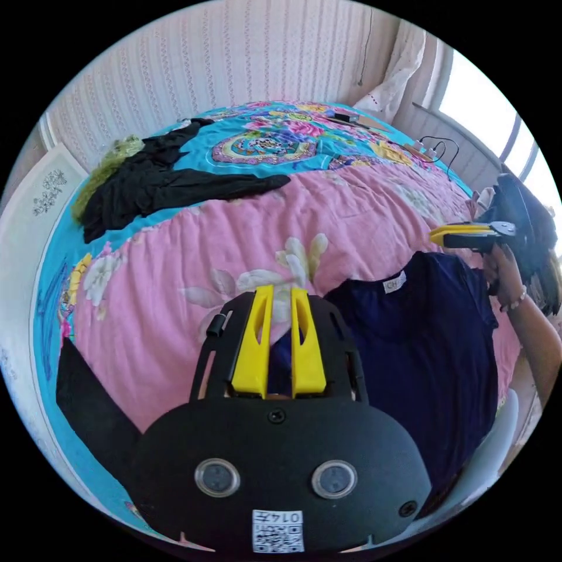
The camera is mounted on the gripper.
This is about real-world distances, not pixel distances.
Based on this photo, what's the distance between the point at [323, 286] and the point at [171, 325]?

~20.2 cm

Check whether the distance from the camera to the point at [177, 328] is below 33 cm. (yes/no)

yes

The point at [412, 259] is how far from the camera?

~23.6 cm

